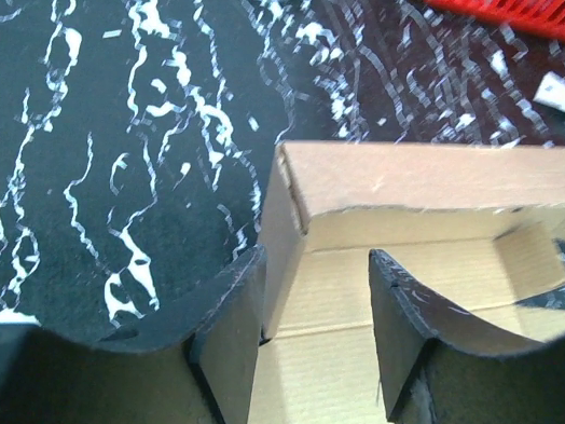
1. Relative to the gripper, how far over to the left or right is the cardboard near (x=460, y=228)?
right by 9.5 cm
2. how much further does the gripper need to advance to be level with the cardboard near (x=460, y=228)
9.0 cm
